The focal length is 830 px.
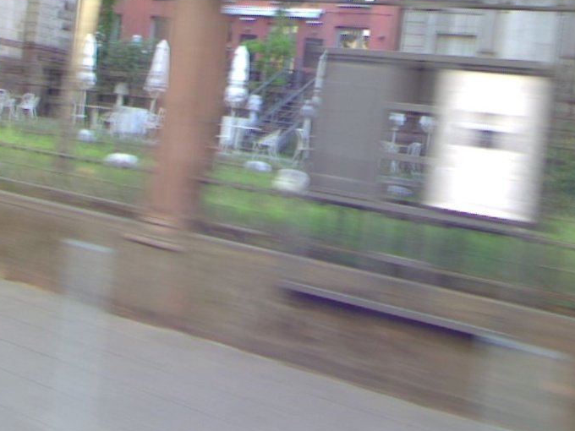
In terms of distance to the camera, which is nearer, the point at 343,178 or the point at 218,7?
the point at 343,178

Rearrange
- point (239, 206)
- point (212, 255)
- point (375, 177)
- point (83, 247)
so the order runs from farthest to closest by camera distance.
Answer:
point (239, 206), point (83, 247), point (212, 255), point (375, 177)

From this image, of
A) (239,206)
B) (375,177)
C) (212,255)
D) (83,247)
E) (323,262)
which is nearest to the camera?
(375,177)

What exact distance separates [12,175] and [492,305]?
14.8ft

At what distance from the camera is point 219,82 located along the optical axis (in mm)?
5509

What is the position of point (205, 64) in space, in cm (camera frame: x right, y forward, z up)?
(-54, 534, 94)

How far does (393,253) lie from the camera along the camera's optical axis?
5.07 meters

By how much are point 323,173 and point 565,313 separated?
146 centimetres

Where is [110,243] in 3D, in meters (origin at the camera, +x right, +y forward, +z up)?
(-1.20, 5.63, -0.18)

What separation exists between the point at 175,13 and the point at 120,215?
157cm

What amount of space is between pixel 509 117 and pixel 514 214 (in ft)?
1.54

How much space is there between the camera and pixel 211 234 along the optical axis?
18.8 feet

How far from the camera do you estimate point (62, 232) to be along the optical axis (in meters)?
5.85

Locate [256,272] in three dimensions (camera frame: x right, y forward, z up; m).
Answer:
(-0.19, 5.03, -0.33)

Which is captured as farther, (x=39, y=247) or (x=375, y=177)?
(x=39, y=247)

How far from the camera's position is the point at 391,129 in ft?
14.8

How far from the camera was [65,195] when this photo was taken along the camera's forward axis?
6.68 meters

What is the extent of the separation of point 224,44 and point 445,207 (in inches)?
77.2

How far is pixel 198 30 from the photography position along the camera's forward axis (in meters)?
5.21

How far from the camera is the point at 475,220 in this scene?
14.0ft

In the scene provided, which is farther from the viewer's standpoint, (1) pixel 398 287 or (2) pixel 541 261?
(2) pixel 541 261

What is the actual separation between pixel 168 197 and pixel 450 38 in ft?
6.89

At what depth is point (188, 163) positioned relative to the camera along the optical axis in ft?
17.6
